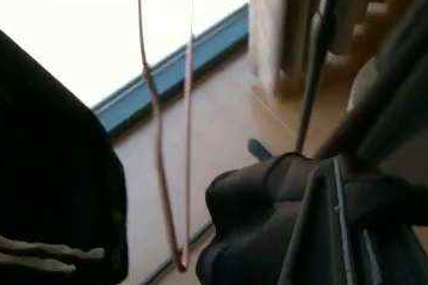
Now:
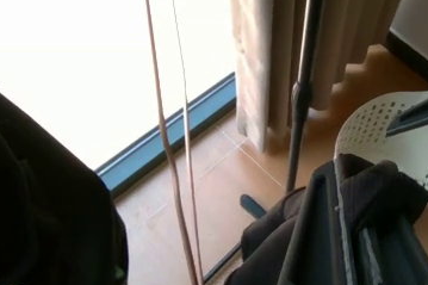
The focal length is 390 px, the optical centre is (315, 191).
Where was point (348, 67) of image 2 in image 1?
[370, 6]
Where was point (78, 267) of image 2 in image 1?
[70, 210]
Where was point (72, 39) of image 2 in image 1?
out of view
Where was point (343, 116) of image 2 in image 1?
[361, 62]
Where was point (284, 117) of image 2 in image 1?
[299, 59]
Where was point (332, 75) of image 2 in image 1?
[354, 13]
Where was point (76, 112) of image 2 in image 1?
[76, 41]
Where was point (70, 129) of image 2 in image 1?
[71, 59]
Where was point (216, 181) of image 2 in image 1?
[223, 124]
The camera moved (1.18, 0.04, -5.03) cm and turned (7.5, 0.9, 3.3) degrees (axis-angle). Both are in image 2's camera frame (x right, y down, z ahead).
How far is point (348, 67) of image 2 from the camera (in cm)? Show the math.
In image 1: (370, 6)
Lens distortion: small
Without the rotation = (370, 6) rotated by (-7.5, -0.9, -3.3) degrees = (352, 63)
Parallax in x = 352 − 348 = 4 px, too small to triangulate
Depth by eye ≈ 163.8 cm
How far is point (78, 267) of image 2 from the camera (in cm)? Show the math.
In image 1: (70, 210)
Lens distortion: small
Without the rotation = (70, 210) rotated by (-7.5, -0.9, -3.3) degrees = (60, 277)
Parallax in x = 60 − 78 = -18 px
Pixels from centre = 60 − 315 = -255 px
Depth = (focal length × move right − pixels from centre × move ahead) / parallax = (390 × 1.18 − (-255) × (-5.03)) / (-18) = (460.2 − 1282.65) / (-18) = -822.45 / (-18) = 45.7 cm
